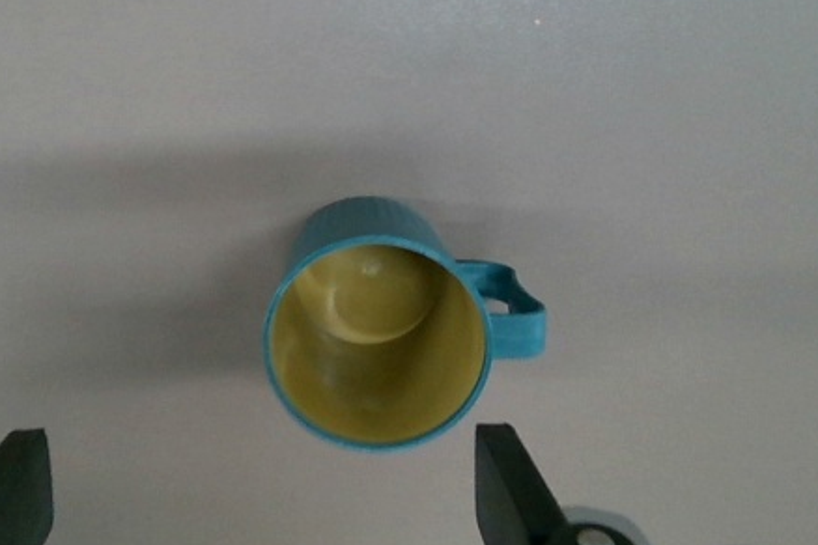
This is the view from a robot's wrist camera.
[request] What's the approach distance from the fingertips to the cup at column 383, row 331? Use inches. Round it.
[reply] roughly 7 inches
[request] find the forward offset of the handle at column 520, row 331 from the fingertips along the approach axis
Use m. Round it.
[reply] roughly 0.10 meters
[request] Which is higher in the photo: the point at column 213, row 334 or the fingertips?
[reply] the point at column 213, row 334
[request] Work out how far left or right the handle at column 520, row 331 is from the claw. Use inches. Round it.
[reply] 4 inches to the right
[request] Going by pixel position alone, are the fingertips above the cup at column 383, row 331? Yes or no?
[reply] no
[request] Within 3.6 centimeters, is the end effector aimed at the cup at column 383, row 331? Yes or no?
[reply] no
